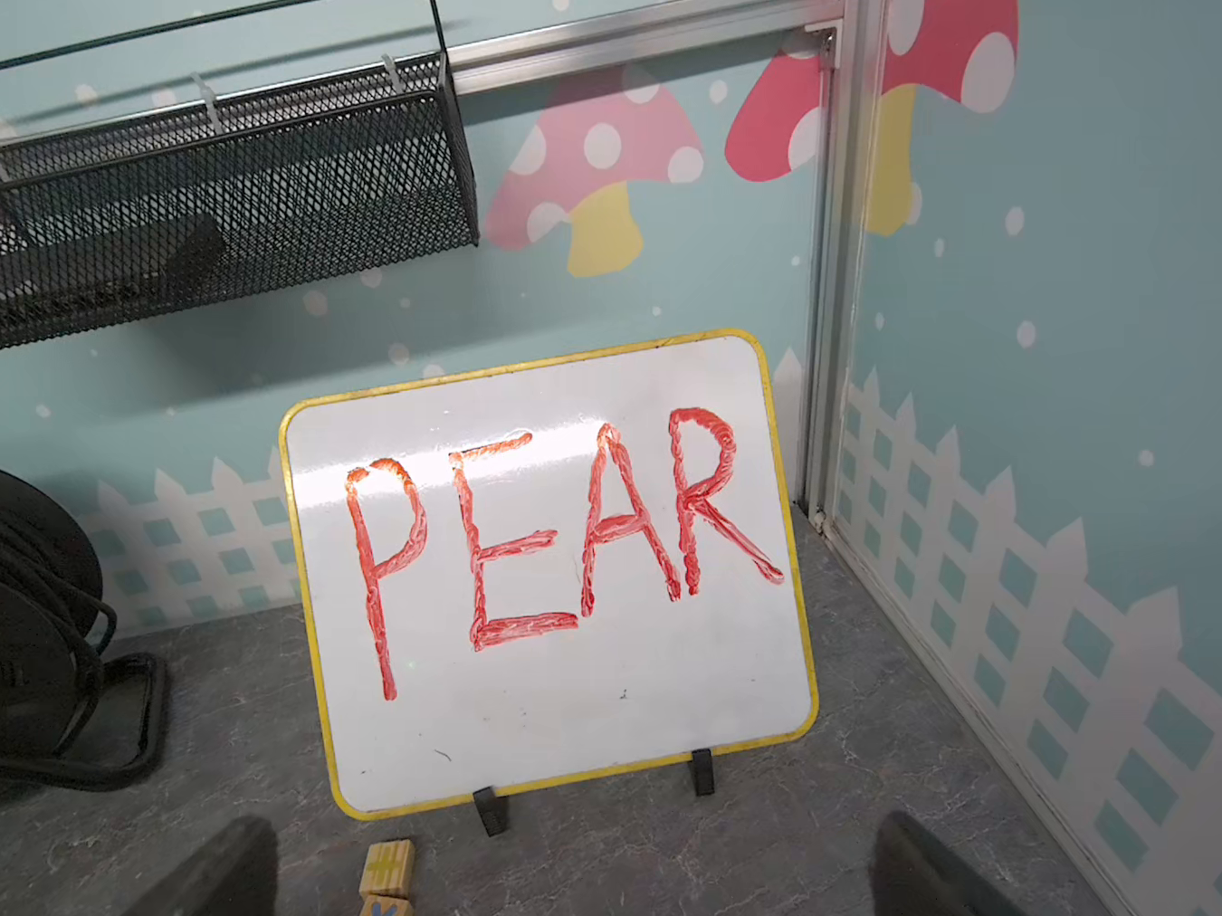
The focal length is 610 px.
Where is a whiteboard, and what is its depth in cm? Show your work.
Location: (548, 576)
Opposite edges: (309, 631), (794, 553)
Span in the image = √((794 − 309)² + (631 − 553)²) = 491 px
Actual span ≈ 35.2 cm
Depth = focal length × actual span ÷ span in the image = 610 × 35.2 ÷ 491 = 43.7 cm
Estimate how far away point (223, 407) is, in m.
0.608
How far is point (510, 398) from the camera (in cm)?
43.7
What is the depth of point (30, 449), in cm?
60.5
